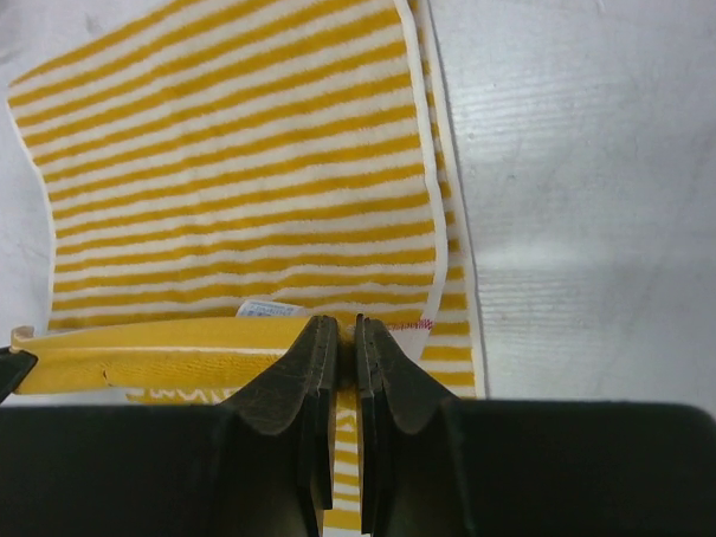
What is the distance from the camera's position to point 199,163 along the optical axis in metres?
0.323

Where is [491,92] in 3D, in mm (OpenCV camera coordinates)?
(66, -87, 229)

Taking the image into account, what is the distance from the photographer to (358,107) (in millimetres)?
259

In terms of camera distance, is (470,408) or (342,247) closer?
(470,408)

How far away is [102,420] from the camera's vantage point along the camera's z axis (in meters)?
0.031

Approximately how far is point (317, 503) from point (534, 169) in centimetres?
20.2

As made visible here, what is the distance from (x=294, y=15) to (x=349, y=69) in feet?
0.157

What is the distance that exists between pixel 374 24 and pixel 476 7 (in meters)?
0.053

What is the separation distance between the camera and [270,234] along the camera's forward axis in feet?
1.008

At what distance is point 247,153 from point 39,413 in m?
0.287

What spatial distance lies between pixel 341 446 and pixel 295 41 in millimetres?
260

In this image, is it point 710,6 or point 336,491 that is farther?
point 336,491

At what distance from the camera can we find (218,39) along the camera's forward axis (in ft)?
0.958

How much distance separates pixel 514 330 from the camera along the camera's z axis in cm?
25.2

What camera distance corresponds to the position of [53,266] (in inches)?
17.32

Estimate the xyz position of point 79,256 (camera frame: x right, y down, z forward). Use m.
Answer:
(-0.253, -0.011, 0.416)

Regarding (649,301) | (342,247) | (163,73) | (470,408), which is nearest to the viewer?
(470,408)

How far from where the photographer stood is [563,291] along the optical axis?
0.775 feet

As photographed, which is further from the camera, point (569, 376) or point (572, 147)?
point (569, 376)

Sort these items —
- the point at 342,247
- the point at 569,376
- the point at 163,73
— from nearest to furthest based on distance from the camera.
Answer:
the point at 569,376
the point at 342,247
the point at 163,73

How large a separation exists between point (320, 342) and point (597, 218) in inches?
6.64

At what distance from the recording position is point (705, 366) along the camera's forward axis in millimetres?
215

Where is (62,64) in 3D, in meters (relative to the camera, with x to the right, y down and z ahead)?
(-0.241, -0.166, 0.368)
